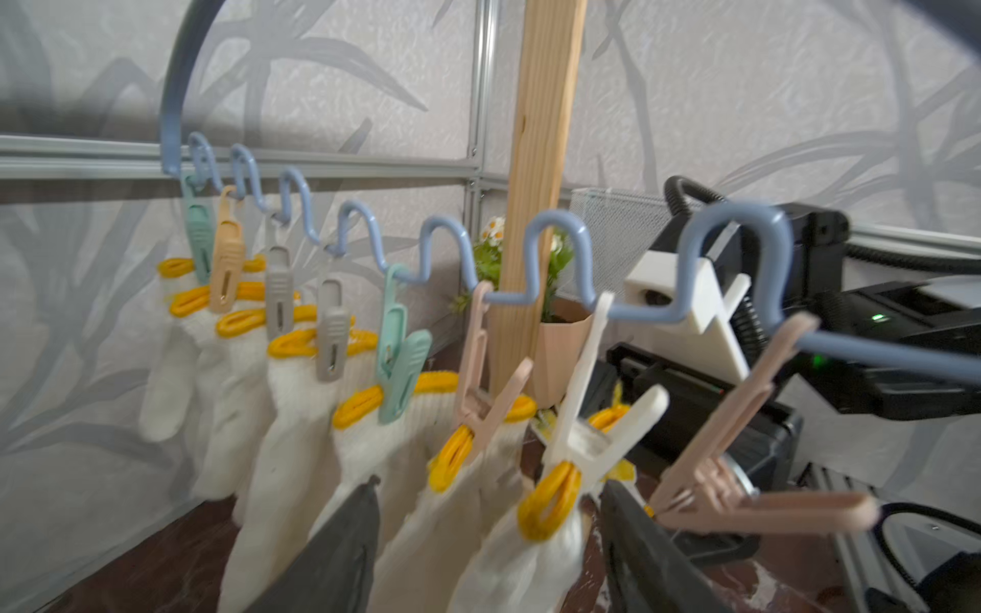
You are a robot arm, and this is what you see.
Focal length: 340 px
The fingertips would come level with the pink clip at (482, 414) after a forward move of 52 millimetres.
The hand-frame displacement from the fingertips to the grey clip at (332, 313) is 83 millimetres to the left, 2 millimetres up and 98 millimetres forward.
The left-right offset of the pink clip at (482, 414) with respect to the end effector is 3 millimetres to the left.
